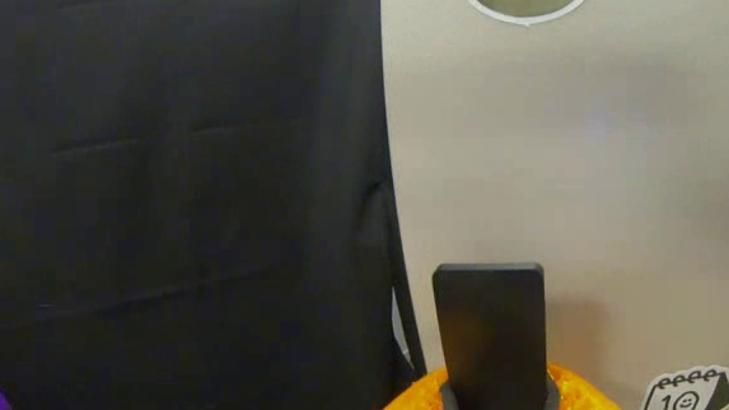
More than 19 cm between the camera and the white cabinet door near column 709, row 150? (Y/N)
N
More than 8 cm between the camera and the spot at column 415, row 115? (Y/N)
Y
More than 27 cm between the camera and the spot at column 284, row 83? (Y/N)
Y
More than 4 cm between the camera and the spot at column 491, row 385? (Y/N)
Y
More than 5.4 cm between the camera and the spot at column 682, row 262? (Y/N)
Y
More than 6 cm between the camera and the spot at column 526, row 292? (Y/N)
Y
